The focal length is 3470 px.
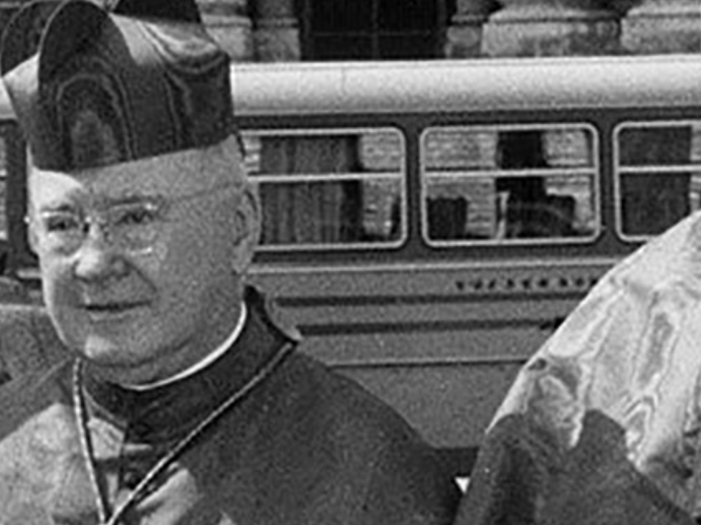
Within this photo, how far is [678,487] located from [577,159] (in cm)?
1531

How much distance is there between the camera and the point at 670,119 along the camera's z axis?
19.4 metres

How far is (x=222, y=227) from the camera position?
441 cm

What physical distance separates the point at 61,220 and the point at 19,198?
1492 cm

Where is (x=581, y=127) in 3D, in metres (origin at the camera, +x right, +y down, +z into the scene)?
(1.30, -0.76, 19.52)

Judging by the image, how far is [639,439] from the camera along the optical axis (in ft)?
14.7

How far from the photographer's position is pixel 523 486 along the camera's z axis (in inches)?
177

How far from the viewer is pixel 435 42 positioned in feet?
98.8

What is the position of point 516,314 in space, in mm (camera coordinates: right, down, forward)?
(926, 290, 19342)

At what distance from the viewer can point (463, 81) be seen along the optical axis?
19.7 m

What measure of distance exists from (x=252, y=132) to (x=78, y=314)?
15210 mm

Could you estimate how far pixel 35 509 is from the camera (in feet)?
14.7

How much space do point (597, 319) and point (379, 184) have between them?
49.0 ft

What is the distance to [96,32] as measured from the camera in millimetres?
4429

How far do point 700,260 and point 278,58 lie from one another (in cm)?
2422

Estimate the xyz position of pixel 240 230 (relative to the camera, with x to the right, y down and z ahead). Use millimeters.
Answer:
(-140, -41, 4449)

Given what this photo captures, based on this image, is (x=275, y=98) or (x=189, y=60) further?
(x=275, y=98)

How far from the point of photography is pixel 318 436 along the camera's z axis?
4.45 meters

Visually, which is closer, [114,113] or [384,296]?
[114,113]

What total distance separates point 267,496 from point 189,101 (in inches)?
20.0
